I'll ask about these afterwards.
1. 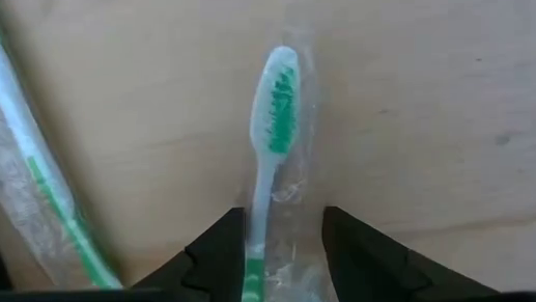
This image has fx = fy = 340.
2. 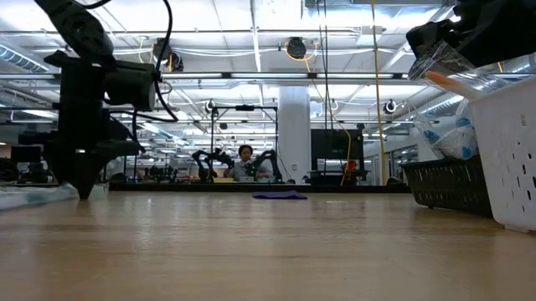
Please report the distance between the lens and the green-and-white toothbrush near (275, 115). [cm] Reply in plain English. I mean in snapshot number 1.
Maybe 9.5 cm.
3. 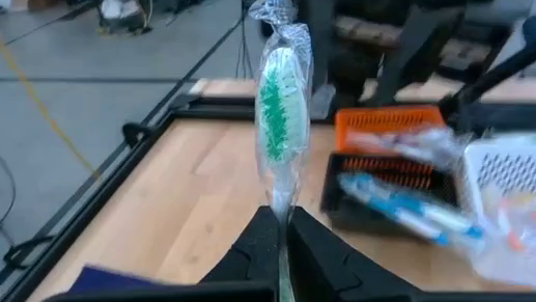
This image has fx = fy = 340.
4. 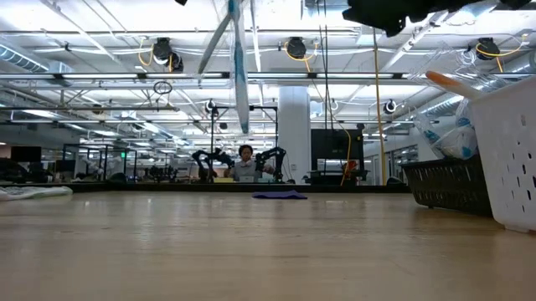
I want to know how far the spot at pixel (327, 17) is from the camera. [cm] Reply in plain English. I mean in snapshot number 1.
It's about 9.0 cm away.
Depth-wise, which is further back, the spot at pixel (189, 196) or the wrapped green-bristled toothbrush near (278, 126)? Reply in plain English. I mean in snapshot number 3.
The spot at pixel (189, 196).
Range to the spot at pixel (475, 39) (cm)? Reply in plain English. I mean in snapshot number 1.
8.6 cm.
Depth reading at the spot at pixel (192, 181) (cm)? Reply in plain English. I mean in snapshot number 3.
55.4 cm, roughly.
